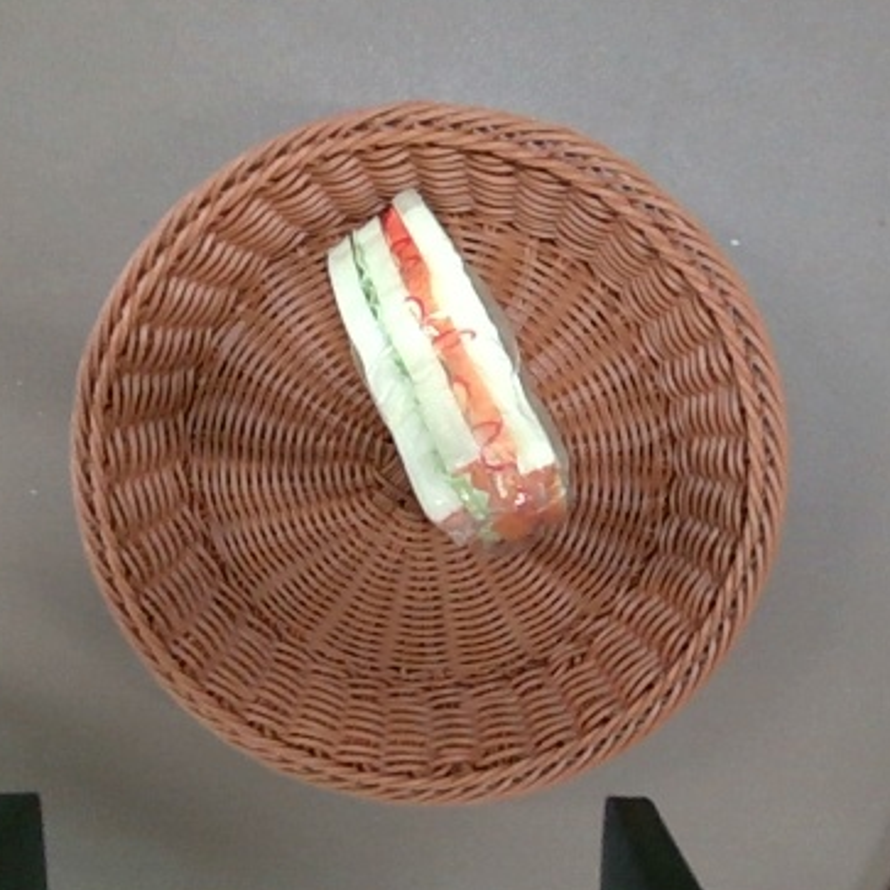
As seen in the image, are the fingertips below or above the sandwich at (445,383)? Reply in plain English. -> The fingertips appear below the sandwich at (445,383) in the image.
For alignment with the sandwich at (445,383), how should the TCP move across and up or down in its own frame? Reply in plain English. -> The in-plane displacement from the gripper axis to the sandwich at (445,383) amounts to 2.8 centimetres to the right and 6.6 centimetres up.
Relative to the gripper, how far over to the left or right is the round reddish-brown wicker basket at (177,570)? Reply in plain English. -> Measured sideways from the fingers, the position of the round reddish-brown wicker basket at (177,570) is 8.9 centimetres to the left.
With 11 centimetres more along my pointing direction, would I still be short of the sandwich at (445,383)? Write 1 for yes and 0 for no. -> 1
